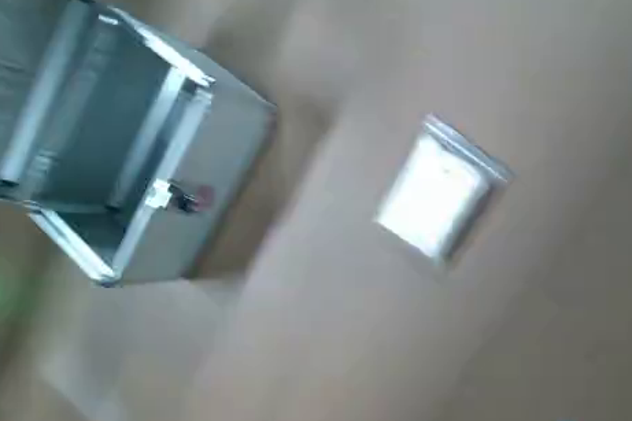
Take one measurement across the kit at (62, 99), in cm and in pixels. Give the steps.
Physical size: about 24.6 cm
Edges: (7, 200), (114, 7)
Size in the image = sqrt((114 - 7)^2 + (200 - 7)^2) = 221 px
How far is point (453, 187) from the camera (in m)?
0.52
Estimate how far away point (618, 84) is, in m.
0.46
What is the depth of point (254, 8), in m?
0.61
